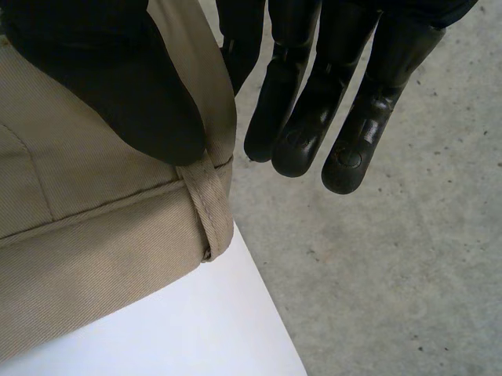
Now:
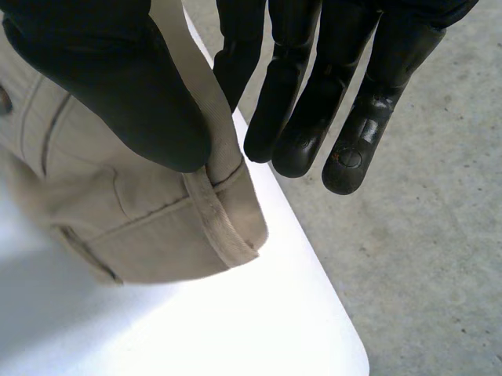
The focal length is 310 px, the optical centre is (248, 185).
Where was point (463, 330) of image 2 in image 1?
[420, 348]
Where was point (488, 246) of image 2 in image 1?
[454, 249]
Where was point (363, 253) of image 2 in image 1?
[311, 257]
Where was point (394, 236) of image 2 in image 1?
[349, 236]
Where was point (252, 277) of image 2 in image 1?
[156, 303]
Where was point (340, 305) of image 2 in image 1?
[280, 322]
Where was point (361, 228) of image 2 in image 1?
[310, 225]
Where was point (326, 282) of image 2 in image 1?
[265, 294]
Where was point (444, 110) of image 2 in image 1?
[416, 82]
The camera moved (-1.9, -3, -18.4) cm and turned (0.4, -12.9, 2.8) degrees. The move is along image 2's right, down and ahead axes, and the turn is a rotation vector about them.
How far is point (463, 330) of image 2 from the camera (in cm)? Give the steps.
Same point in image 1: (420, 348)
Lens distortion: small
Without the rotation = (420, 348) rotated by (-0.4, 12.9, -2.8) degrees = (537, 368)
Parallax in x = 537 - 463 = 74 px
Pixels from centre = 537 - 248 = 289 px
Depth = (focal length * move right - pixels from centre * move ahead) / parallax = (310 * (-1.9) - 289 * (-18.4)) / 74 = (-589 - (-5317.6)) / 74 = 4728.6 / 74 = 63.9 cm
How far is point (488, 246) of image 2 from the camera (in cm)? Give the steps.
Same point in image 1: (454, 249)
Lens distortion: small
Without the rotation = (454, 249) rotated by (-0.4, 12.9, -2.8) degrees = (579, 251)
Parallax in x = 579 - 488 = 91 px
Pixels from centre = 579 - 248 = 331 px
Depth = (focal length * move right - pixels from centre * move ahead) / parallax = (310 * (-1.9) - 331 * (-18.4)) / 91 = (-589 - (-6090.4)) / 91 = 5501.4 / 91 = 60.5 cm
